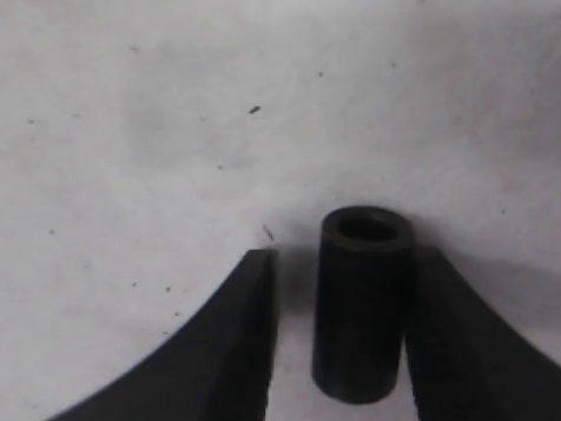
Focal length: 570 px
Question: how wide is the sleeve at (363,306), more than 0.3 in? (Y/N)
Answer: Y.

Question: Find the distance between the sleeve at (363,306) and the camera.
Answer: 102 mm.

